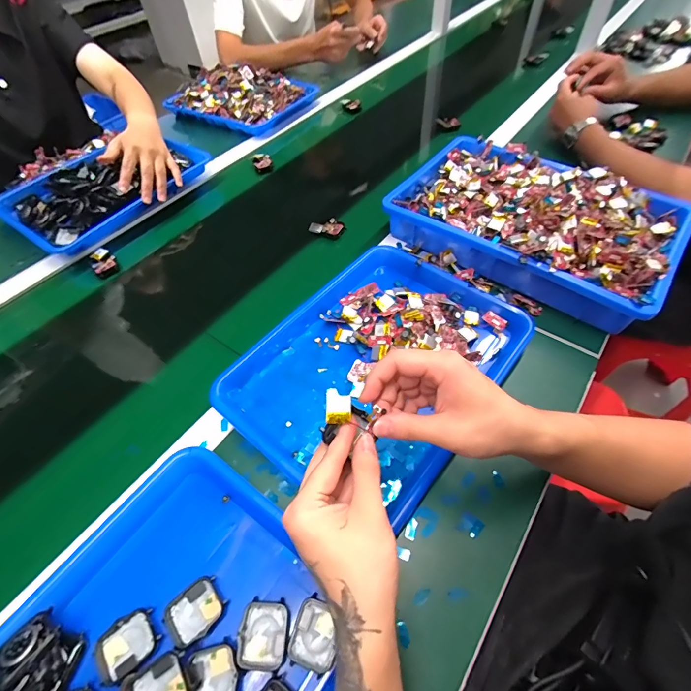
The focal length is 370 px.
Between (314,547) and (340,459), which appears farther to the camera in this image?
(340,459)

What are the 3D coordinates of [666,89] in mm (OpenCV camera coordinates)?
(637, -507, 736)

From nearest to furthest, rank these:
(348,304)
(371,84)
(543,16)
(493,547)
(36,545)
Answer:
(493,547)
(348,304)
(36,545)
(371,84)
(543,16)

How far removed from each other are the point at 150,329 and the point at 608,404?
105.3 cm

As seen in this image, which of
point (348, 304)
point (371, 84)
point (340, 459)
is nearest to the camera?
point (340, 459)

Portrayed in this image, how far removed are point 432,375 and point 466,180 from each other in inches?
17.01

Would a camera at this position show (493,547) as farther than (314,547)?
Yes

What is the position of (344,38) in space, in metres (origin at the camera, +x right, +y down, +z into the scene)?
(-0.003, -0.776, 0.938)

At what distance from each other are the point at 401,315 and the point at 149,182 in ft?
1.59

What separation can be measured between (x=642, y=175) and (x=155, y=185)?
0.78 m

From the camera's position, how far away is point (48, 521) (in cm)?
83.4

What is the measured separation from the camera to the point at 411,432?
283 mm

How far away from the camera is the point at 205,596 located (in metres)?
0.32

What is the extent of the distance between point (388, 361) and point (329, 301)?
0.24 metres

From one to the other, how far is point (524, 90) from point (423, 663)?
1.10 meters

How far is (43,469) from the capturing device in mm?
837

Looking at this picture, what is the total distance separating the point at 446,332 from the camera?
1.436 ft

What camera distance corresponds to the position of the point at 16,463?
803mm

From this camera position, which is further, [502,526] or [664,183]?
[664,183]

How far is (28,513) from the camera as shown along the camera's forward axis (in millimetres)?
810

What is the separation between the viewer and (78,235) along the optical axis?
587 millimetres

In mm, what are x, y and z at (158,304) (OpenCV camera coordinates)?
(-485, -105, 961)

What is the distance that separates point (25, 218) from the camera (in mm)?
638
